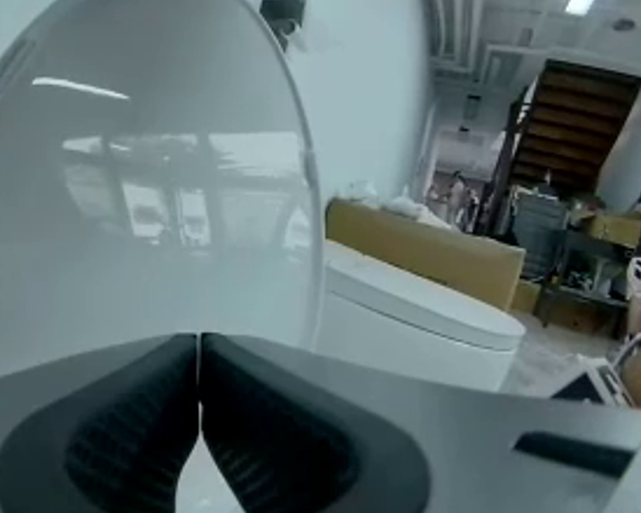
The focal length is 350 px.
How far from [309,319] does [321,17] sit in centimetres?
74.0

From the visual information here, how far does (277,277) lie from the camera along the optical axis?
35.8 centimetres

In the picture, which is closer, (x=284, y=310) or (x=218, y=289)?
(x=218, y=289)

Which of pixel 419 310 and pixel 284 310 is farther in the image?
pixel 419 310

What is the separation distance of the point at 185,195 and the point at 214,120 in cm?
6.4

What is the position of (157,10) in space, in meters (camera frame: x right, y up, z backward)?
(-0.094, 0.153, -0.169)

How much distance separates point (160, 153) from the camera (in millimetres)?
207

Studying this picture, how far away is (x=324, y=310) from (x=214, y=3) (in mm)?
885

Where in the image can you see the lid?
(127, 165)

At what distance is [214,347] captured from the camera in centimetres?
10.3

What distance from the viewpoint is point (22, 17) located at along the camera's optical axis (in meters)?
0.270

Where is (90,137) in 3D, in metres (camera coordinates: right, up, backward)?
(-0.120, 0.060, -0.153)

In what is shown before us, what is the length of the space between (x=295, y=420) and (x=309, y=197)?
316 millimetres

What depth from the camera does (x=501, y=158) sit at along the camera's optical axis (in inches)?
189.93

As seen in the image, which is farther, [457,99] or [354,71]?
[457,99]

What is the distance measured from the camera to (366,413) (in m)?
0.079

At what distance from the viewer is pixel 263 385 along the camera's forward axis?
0.089 m

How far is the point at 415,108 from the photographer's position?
10.750 ft
